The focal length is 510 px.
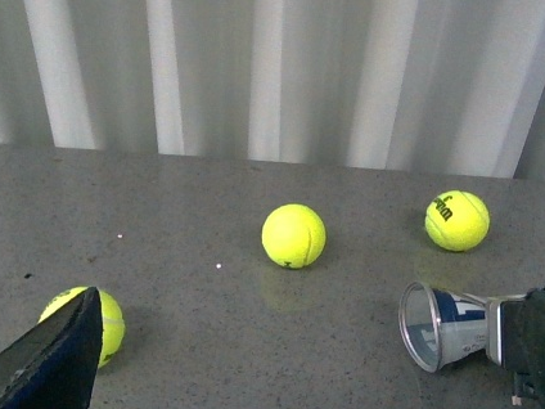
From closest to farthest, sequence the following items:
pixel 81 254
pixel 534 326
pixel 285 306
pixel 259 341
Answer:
pixel 534 326
pixel 259 341
pixel 285 306
pixel 81 254

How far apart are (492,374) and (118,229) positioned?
1.366 feet

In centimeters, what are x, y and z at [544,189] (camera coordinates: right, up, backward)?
(39.6, 2.2, -75.4)

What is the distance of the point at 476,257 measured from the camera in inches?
23.40

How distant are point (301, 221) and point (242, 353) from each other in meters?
0.15

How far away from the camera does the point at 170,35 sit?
26.22 inches

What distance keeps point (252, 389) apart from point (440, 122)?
0.49m

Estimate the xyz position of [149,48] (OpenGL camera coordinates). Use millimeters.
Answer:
(-168, 213, -694)

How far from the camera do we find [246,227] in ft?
2.02

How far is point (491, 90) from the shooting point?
2.301 feet

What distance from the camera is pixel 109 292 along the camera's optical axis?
1.650ft

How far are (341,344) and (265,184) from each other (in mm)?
296

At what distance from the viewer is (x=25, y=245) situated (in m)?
0.56

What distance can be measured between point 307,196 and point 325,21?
0.755 ft

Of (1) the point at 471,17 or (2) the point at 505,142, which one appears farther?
(2) the point at 505,142

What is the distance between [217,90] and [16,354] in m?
0.69

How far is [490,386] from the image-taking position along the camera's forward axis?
437 millimetres

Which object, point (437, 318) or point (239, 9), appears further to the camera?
point (239, 9)

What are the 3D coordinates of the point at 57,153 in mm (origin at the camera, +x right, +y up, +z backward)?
(-317, 75, -745)

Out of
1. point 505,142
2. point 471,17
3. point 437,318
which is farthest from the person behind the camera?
point 505,142

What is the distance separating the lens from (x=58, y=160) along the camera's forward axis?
0.73m

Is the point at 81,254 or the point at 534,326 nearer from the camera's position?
the point at 534,326

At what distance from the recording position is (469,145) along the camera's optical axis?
0.75 m
